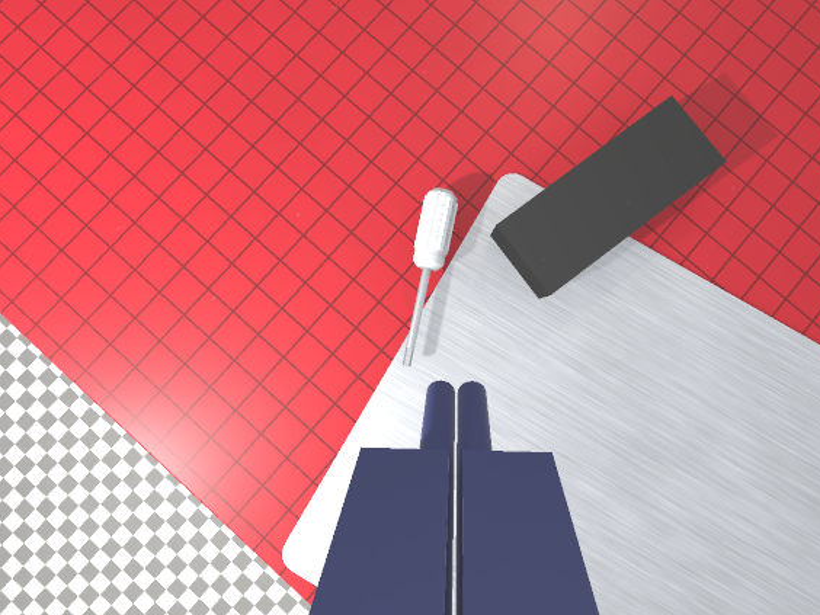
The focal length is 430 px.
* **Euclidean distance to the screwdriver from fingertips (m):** 0.125
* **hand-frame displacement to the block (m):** 0.078 right / 0.041 up / 0.132 forward
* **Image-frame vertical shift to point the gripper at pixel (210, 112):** up
